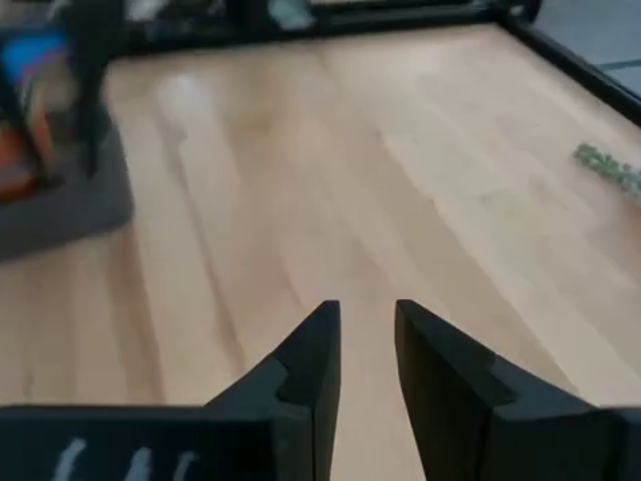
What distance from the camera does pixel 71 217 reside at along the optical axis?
0.954ft

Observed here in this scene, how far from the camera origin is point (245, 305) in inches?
11.22

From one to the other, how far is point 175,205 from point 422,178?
21.1 centimetres

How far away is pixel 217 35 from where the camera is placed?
1.637ft

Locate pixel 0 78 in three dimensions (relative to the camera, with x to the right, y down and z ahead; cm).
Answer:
(-13.8, -7.0, 18.6)

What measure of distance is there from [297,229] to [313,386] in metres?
0.272

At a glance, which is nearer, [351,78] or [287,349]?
[287,349]

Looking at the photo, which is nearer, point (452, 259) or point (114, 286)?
point (114, 286)

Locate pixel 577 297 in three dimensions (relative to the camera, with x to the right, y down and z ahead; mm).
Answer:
(187, 41, 310)

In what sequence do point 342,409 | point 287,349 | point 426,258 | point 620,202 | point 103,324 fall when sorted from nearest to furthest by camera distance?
point 287,349 → point 342,409 → point 103,324 → point 426,258 → point 620,202

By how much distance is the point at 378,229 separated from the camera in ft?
1.111

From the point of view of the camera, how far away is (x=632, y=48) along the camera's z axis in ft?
8.225

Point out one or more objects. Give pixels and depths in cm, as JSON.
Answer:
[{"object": "basket", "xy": [22, 213], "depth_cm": 27.1}]

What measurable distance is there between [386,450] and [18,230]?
266 mm

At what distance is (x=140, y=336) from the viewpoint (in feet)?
0.868

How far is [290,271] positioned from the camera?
30.5cm

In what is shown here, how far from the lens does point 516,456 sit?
0.051 m

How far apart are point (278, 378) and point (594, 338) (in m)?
0.297
